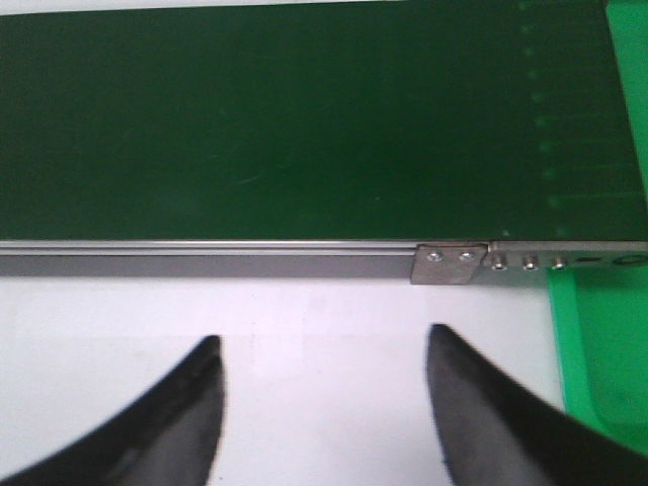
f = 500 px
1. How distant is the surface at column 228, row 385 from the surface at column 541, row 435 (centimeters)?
I get 25.4 centimeters.
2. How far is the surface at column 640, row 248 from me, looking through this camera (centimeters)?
23.6 centimeters or so.
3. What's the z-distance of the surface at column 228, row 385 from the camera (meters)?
About 0.301 meters.
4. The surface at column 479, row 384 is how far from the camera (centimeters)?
I'd estimate 8.6 centimeters.
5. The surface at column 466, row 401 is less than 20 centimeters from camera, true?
Yes.
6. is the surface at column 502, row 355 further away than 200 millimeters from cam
Yes.
